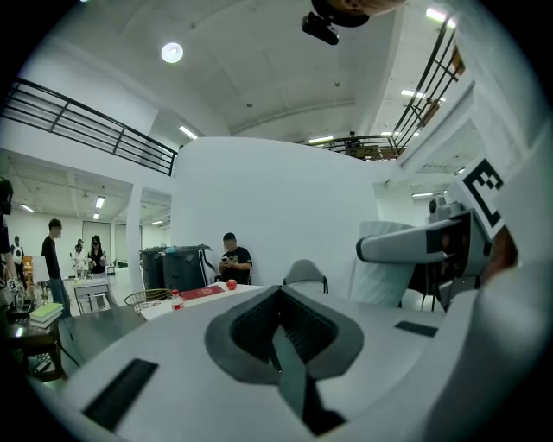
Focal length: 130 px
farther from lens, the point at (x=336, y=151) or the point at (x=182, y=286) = point at (x=336, y=151)
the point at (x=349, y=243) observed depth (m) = 1.5
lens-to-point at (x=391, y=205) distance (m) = 3.5
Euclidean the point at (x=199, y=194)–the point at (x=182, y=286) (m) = 1.7
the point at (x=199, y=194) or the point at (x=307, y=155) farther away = point at (x=199, y=194)
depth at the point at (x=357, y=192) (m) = 1.6
